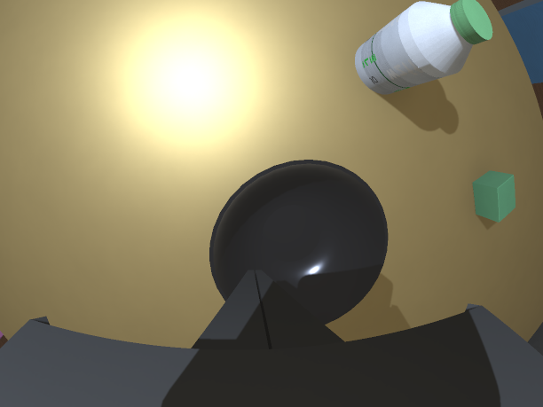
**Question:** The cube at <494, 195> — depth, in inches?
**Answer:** The camera is 9.3 inches from the cube at <494, 195>.

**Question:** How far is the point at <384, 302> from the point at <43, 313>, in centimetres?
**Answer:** About 47.6 centimetres, straight-line.

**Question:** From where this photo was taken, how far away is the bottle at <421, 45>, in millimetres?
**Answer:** Looks like 132 millimetres.

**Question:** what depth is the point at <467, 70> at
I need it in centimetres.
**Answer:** The camera is 24.1 centimetres from the point at <467, 70>.

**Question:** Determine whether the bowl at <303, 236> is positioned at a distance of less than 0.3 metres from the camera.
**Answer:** Yes

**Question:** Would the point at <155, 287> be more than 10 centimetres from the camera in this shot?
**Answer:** Yes

